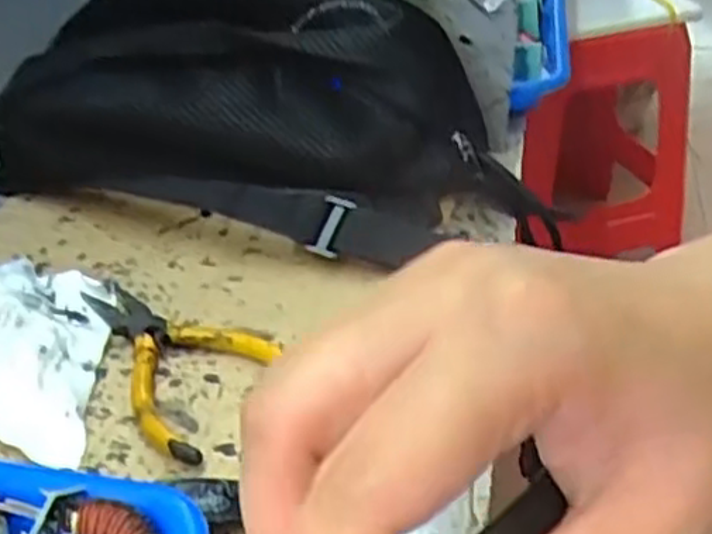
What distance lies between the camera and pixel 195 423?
1.202 feet

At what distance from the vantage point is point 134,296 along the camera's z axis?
17.02 inches

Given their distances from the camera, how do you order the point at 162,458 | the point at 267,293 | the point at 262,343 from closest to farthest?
the point at 162,458, the point at 262,343, the point at 267,293

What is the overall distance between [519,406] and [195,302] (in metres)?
0.295

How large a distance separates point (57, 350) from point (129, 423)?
0.050 m

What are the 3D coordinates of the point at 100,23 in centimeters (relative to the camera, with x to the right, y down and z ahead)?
(-16.1, -15.4, 55.6)

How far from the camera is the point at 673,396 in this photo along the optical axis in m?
0.166

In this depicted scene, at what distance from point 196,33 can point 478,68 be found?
0.162 metres

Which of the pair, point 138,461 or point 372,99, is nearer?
point 138,461

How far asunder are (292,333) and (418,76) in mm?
162

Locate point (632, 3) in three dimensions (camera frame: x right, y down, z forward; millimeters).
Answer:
(415, -397, 1346)

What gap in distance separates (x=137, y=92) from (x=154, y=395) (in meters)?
0.192

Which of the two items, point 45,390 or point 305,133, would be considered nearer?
point 45,390

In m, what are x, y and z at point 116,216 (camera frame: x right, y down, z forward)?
(-0.135, -0.029, 0.497)

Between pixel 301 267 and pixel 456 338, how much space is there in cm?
28.6

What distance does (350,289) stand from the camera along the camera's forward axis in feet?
1.396

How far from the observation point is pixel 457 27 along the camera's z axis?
504mm

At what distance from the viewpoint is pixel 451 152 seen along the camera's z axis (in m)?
0.475

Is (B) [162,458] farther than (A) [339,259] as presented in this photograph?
No

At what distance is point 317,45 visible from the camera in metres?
0.466

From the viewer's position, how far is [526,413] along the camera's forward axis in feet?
0.515

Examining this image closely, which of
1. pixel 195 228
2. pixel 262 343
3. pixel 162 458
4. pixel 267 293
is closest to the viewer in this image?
pixel 162 458

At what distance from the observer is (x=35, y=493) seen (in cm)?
30.6
